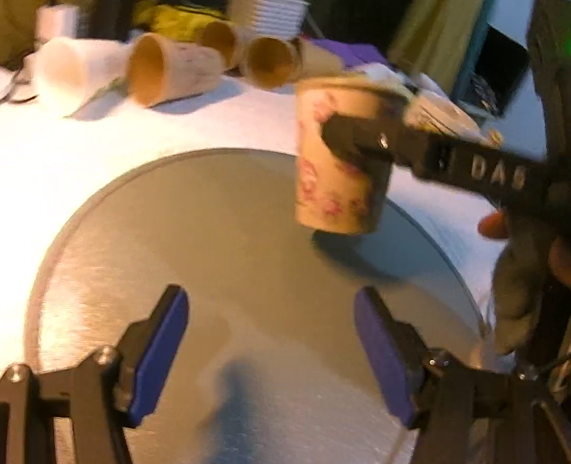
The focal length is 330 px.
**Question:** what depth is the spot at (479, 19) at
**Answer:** 83.7 cm

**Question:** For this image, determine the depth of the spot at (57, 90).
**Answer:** 21.6 cm

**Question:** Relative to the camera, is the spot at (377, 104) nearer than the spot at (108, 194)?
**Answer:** yep

